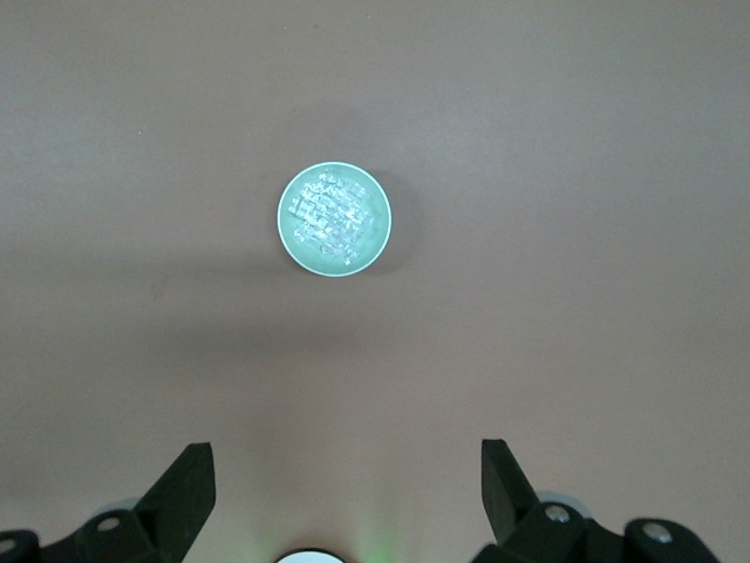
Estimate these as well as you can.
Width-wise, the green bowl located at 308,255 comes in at 13.5 cm.
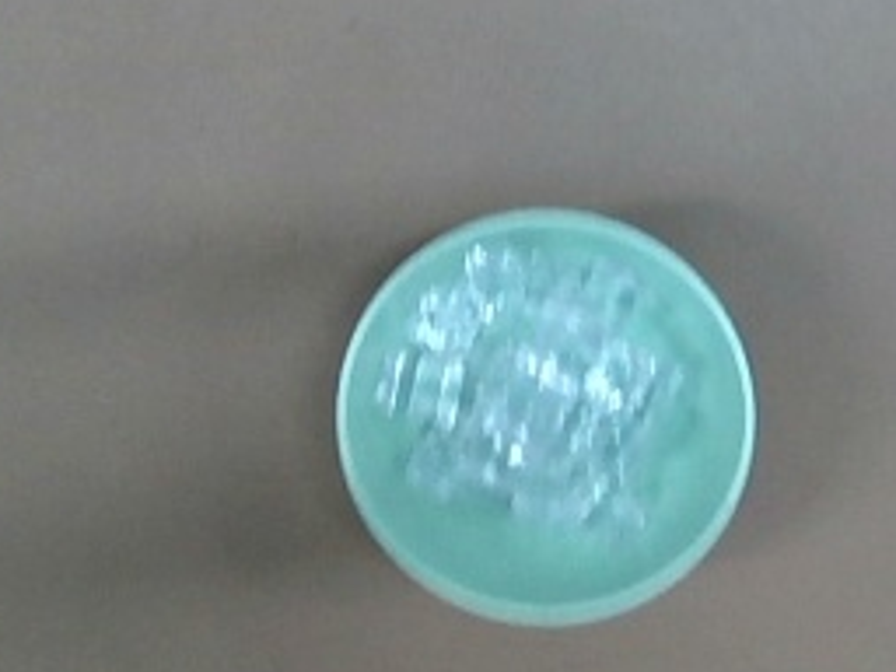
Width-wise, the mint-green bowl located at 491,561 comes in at 13.6 cm.
